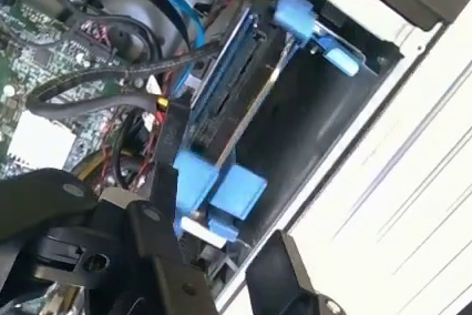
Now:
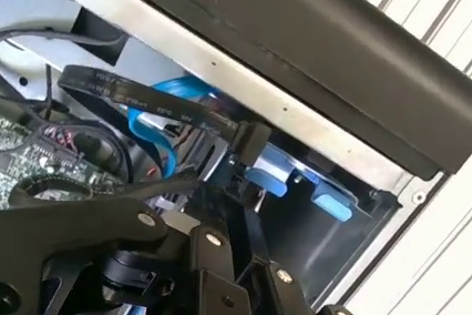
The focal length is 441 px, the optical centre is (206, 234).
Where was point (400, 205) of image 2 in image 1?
[402, 56]
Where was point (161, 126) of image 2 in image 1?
[191, 4]
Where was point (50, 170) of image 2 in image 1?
[86, 65]
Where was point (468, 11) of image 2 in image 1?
out of view
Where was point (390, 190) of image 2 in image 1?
[393, 40]
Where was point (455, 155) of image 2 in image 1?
[453, 4]
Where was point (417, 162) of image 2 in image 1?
[418, 12]
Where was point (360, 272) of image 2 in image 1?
[365, 123]
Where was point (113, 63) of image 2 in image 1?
out of view
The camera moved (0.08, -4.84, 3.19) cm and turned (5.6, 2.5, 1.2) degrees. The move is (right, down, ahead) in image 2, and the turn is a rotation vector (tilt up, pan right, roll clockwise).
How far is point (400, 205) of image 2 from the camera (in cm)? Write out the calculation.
Same point in image 1: (402, 56)
Lens distortion: small
Without the rotation = (402, 56) rotated by (-5.6, -2.5, -1.2) degrees = (370, 103)
Shift in y = 103 - 205 = -102 px
Pixels from centre = 103 - 234 = -131 px
Depth = (focal length * move down - pixels from centre * move ahead) / shift = (441 * (-4.84) - (-131) * 3.19) / (-102) = (-2134.44 - (-417.89)) / (-102) = -1716.55 / (-102) = 16.8 cm
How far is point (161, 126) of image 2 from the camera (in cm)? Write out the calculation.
Same point in image 1: (191, 4)
Lens distortion: small
Without the rotation = (191, 4) rotated by (-5.6, -2.5, -1.2) degrees = (169, 56)
Shift in y = 56 - 126 = -70 px
Pixels from centre = 56 - 234 = -178 px
Depth = (focal length * move down - pixels from centre * move ahead) / shift = (441 * (-4.84) - (-178) * 3.19) / (-70) = (-2134.44 - (-567.82)) / (-70) = -1566.62 / (-70) = 22.4 cm
